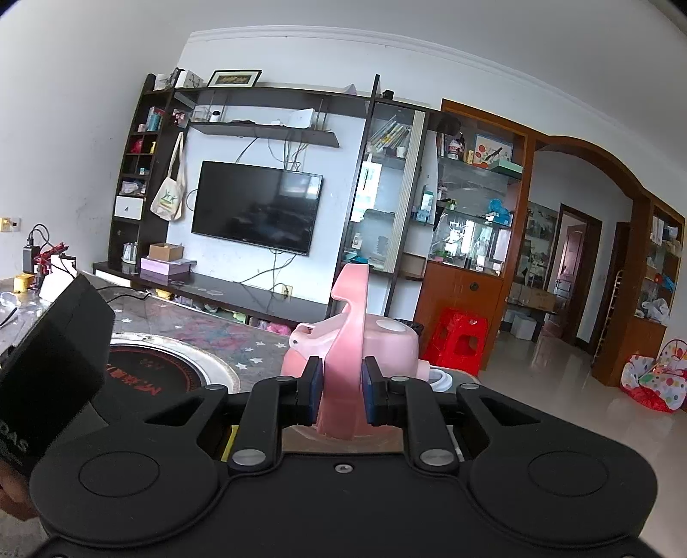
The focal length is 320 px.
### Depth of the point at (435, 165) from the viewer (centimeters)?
221.8 centimeters

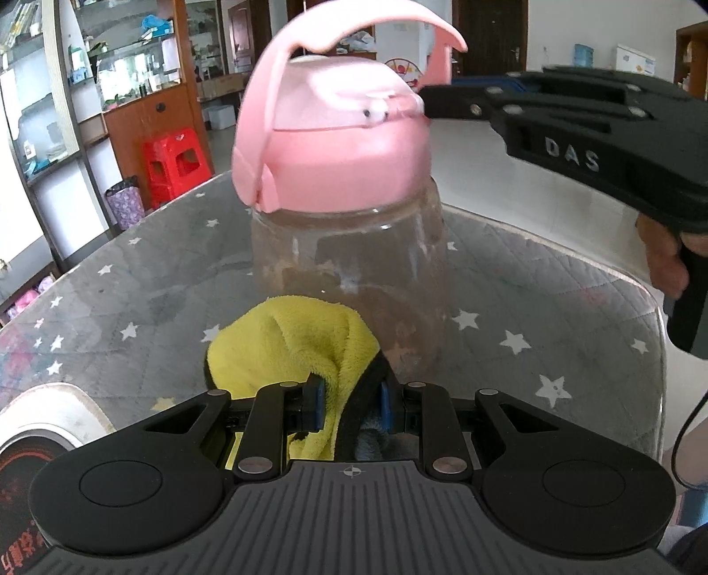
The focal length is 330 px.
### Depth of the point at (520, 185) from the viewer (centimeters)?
209.0 centimeters

